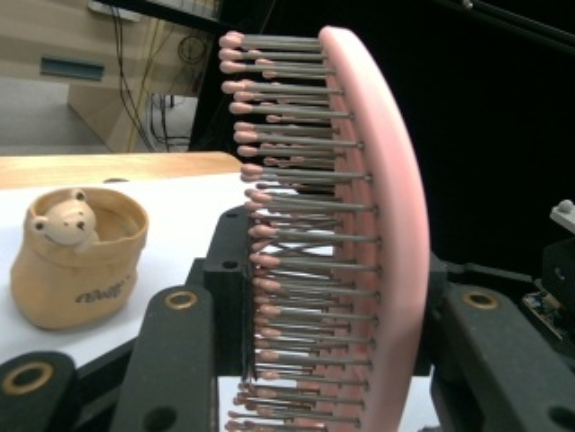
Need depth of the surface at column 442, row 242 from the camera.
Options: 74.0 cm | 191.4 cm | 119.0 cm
119.0 cm
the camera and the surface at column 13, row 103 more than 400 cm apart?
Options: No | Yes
No
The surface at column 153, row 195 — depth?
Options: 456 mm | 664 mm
456 mm
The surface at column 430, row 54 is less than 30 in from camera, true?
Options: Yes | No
No
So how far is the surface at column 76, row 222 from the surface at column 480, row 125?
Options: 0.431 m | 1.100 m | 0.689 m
1.100 m
